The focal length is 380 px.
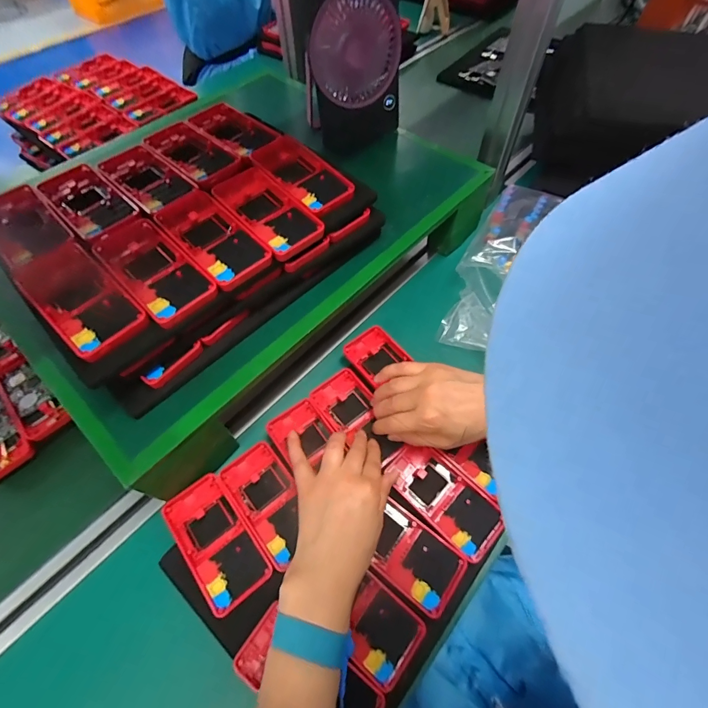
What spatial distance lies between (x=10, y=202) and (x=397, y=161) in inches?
19.84

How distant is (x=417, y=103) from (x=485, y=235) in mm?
569

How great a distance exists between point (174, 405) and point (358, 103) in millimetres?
514

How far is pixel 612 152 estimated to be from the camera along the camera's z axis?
0.570 m

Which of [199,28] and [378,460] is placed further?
[199,28]

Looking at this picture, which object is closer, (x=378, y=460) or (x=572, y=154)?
(x=378, y=460)

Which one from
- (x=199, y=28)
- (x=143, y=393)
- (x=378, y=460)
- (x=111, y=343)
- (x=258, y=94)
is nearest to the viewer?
(x=111, y=343)

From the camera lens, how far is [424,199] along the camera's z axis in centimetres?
52.7

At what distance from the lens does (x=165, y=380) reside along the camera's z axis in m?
0.360

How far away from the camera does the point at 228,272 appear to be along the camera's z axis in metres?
0.361

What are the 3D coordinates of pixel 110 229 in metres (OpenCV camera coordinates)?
(-0.247, -0.126, 0.386)

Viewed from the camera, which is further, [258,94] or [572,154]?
[258,94]

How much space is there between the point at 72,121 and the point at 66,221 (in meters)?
0.456

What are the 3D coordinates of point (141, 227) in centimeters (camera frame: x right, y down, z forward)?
(-21.7, -12.9, 38.8)

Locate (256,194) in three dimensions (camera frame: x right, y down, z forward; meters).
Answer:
(-0.109, -0.177, 0.423)

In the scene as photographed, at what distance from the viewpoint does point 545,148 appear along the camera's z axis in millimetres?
618

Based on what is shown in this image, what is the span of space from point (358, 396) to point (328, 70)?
495 millimetres

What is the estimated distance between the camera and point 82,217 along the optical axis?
0.399m

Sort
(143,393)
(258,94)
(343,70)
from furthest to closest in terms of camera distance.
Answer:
1. (258,94)
2. (343,70)
3. (143,393)

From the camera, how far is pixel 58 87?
75.2 centimetres

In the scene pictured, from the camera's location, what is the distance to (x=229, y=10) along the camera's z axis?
1.045 meters

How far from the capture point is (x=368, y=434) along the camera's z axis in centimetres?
43.9

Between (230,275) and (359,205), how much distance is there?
170 mm
